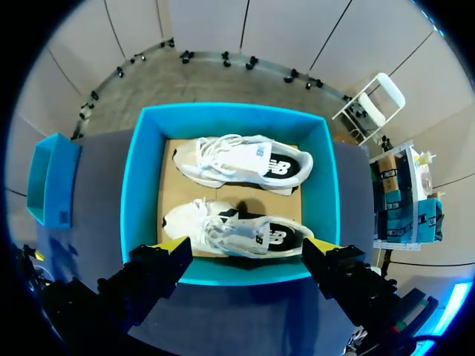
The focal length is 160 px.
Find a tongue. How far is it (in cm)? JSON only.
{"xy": [251, 157], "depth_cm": 26.3}
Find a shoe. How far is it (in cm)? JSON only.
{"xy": [213, 162], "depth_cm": 27.1}
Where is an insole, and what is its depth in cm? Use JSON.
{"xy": [284, 167], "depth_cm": 33.9}
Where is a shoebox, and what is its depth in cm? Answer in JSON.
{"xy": [156, 188], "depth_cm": 32.0}
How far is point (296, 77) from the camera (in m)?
1.532
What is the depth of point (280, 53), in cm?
126.2
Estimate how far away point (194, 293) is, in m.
0.297
